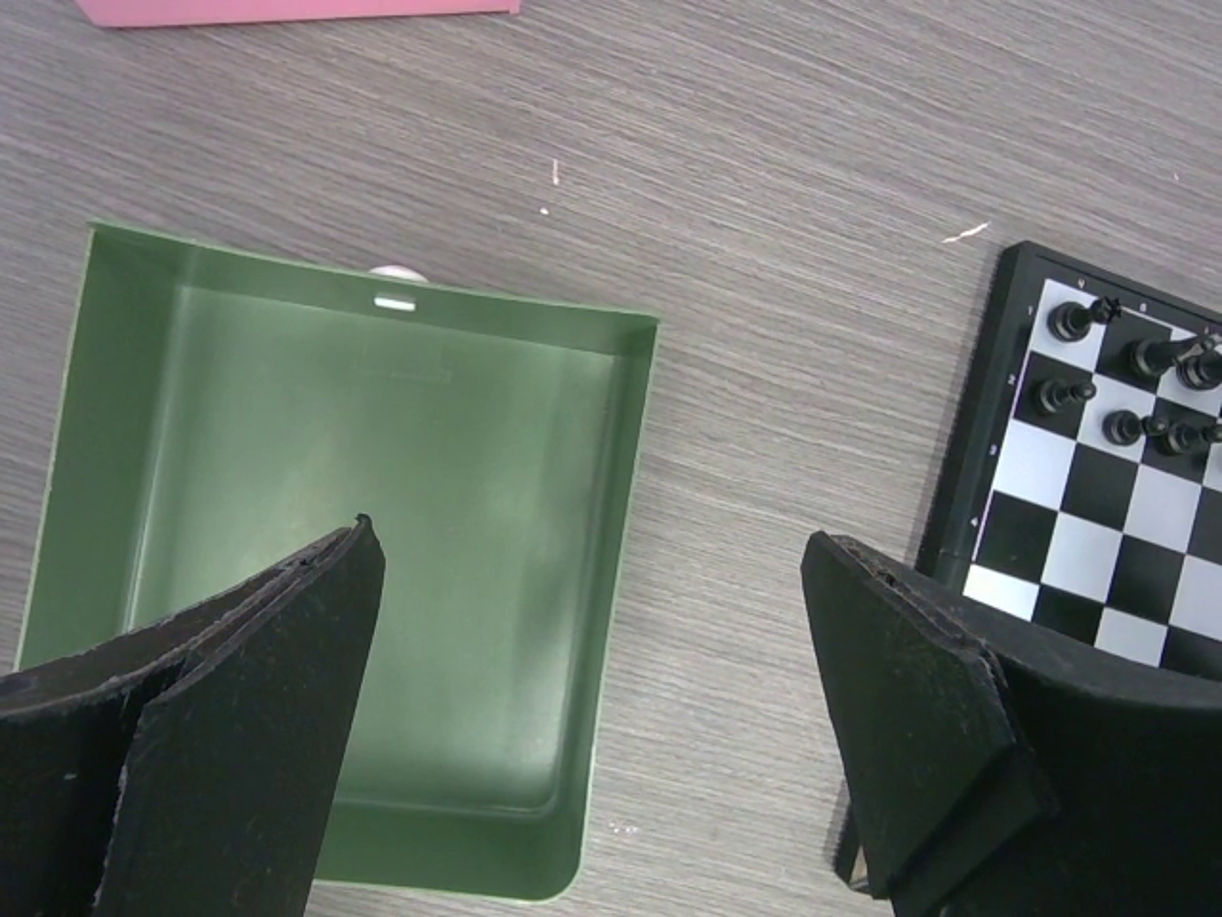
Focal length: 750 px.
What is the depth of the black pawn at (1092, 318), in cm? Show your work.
Real size ≈ 3.1 cm
Endpoints: (1048, 324), (1117, 316)
Apparent size = √((1117 - 1048)² + (324 - 316)²) = 69 px
Distance from the camera = focal length × real size / apparent size = 750 × 3.1 / 69 = 33.7 cm
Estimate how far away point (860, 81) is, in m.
0.33
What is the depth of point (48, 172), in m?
0.29
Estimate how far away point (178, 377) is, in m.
0.29
